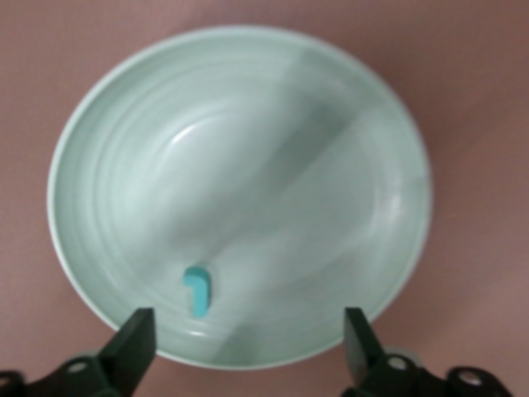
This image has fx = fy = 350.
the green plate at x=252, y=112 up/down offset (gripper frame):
Up: 9.9 cm.
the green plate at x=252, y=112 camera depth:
18.1 cm.
